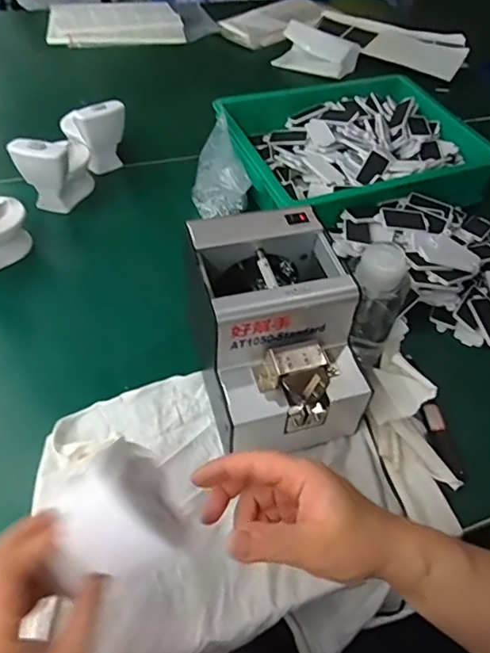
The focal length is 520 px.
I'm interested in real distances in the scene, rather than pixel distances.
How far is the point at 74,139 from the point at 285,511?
559mm

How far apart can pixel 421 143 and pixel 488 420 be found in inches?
16.21

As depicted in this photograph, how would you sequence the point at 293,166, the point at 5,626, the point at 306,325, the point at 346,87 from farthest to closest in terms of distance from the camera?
the point at 346,87, the point at 293,166, the point at 306,325, the point at 5,626

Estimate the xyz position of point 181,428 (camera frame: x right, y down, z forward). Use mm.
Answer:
(-59, 94, 494)

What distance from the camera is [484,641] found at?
1.176 feet

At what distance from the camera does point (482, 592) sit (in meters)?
0.351

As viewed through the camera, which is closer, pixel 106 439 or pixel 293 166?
pixel 106 439

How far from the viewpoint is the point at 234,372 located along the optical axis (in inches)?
17.39

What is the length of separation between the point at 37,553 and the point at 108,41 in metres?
0.944

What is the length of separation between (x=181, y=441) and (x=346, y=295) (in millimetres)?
200

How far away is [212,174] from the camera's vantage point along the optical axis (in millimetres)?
673

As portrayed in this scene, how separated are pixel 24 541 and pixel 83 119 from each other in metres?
0.517

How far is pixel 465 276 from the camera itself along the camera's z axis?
1.886 ft

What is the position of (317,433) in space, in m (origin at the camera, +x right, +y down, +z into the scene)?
(0.068, 0.100, 0.490)

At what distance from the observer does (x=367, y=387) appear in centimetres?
44.4

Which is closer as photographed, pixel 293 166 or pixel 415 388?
pixel 415 388

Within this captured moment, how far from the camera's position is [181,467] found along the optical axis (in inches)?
18.58

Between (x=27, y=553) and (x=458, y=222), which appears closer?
(x=27, y=553)

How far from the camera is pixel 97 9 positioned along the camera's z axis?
101.9 centimetres

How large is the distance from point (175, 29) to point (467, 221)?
0.710m

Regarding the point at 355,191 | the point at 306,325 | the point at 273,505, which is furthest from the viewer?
the point at 355,191

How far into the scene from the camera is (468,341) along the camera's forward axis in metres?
0.570

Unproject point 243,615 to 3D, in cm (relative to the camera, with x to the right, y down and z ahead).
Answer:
(0.0, 21.8, 40.9)
